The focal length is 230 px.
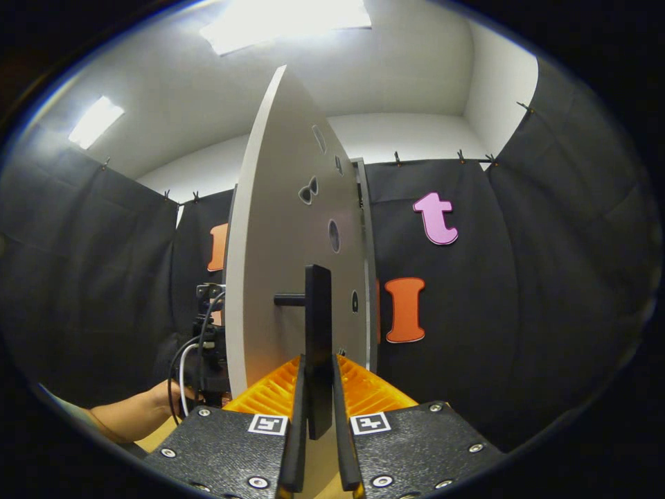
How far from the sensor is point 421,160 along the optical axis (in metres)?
0.87

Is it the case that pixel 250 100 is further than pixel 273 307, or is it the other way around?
pixel 250 100

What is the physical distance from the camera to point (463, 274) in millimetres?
685

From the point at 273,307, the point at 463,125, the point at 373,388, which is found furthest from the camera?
the point at 463,125

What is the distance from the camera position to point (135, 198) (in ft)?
2.91

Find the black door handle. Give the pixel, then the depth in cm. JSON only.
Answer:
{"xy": [318, 332], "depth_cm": 12.9}

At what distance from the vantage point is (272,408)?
73 mm

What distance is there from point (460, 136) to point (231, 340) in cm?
199.7

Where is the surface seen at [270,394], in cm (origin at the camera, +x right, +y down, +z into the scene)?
(-2.9, 8.1, 8.5)

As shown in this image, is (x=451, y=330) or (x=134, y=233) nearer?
(x=451, y=330)

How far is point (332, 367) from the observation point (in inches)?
4.92

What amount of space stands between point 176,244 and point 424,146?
1.84m

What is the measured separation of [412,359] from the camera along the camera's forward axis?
65.5cm

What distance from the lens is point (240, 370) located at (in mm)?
98

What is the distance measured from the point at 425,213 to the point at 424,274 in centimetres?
26.0

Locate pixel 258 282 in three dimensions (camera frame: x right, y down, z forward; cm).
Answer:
(-4.6, 2.3, 13.1)

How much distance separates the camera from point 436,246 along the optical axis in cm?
74.6

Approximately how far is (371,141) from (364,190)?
1397 mm
